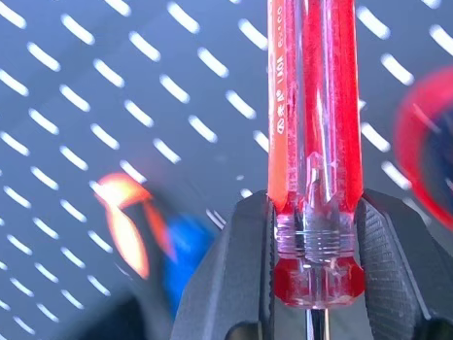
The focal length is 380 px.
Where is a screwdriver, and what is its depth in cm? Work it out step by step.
Pixel: (315, 191)
Opposite edges: (268, 178), (361, 176)
Size in pixels = √((361 - 268)² + (178 - 176)²) = 93 px
Physical size ≈ 2.3 cm
Distance = focal length × physical size / size in pixels = 380 × 2.3 / 93 = 9.4 cm
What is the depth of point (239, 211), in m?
0.084
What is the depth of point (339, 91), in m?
0.093
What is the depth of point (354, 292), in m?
0.088
